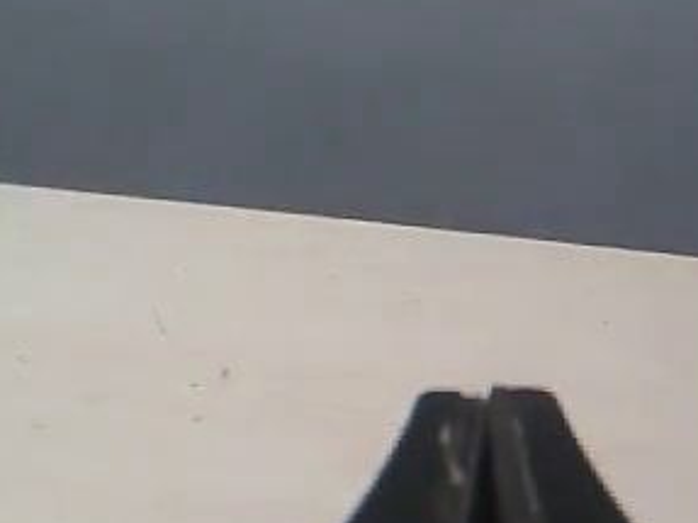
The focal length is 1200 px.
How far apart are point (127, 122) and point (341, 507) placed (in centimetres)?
51.7

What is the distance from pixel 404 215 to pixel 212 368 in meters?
0.408

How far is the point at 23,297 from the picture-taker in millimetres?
596

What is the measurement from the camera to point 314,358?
566mm

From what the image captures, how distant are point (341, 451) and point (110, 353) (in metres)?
0.120

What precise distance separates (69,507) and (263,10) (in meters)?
0.499

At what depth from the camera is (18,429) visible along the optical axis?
500mm

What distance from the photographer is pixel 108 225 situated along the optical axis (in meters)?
0.677

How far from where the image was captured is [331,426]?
51.9 centimetres

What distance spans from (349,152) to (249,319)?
349 mm

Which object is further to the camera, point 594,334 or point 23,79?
point 23,79

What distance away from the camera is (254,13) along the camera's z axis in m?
0.879

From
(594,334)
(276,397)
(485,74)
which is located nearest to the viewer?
(276,397)

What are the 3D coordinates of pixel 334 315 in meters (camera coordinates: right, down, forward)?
(-0.007, 0.026, 0.605)

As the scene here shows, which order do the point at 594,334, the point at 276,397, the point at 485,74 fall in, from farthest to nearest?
the point at 485,74
the point at 594,334
the point at 276,397

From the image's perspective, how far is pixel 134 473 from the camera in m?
0.482

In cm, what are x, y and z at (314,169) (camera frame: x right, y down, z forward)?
(-2.6, -7.1, 92.7)

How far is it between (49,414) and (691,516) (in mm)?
262

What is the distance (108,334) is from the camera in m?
0.570

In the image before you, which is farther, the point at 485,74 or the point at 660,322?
the point at 485,74

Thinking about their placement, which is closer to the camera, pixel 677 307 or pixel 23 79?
pixel 677 307

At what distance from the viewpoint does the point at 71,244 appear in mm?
651

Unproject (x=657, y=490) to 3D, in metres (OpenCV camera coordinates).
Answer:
(0.127, 0.094, 0.495)
